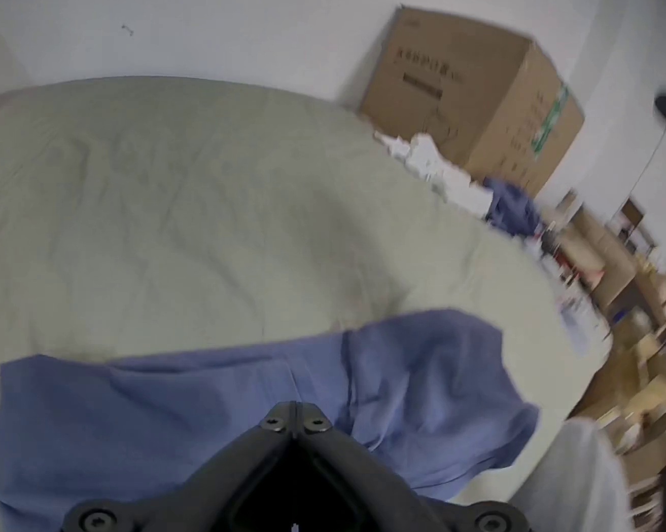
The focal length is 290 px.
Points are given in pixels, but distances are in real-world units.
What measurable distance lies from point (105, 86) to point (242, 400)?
2.962 ft

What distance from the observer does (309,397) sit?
0.631 feet

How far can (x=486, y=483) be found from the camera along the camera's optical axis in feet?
0.653

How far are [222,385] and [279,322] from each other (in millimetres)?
80

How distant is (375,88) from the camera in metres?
1.014

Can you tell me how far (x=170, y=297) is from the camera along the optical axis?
0.210m

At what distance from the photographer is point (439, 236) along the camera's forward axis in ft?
1.587

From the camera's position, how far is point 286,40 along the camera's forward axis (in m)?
0.807

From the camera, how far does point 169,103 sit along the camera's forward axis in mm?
517

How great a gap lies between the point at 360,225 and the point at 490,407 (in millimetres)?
283

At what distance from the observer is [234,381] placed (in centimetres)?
17.8

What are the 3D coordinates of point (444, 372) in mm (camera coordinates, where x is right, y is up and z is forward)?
(93, -85, 216)

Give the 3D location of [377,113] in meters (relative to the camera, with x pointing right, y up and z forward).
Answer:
(0.184, 0.593, 1.023)

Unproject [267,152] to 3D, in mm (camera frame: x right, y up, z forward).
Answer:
(-109, 199, 467)

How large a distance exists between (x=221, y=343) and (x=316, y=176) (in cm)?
33.9

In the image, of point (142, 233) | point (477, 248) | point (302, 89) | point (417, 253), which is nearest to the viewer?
point (142, 233)

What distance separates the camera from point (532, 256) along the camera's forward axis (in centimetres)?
68.0

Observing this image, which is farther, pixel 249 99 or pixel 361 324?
pixel 249 99

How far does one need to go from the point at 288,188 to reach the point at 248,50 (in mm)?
774

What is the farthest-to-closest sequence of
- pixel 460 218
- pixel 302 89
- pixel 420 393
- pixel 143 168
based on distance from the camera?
pixel 302 89
pixel 460 218
pixel 143 168
pixel 420 393

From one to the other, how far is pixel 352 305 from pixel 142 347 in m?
0.197

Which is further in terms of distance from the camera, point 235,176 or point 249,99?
point 249,99

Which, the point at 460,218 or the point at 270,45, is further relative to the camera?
the point at 270,45
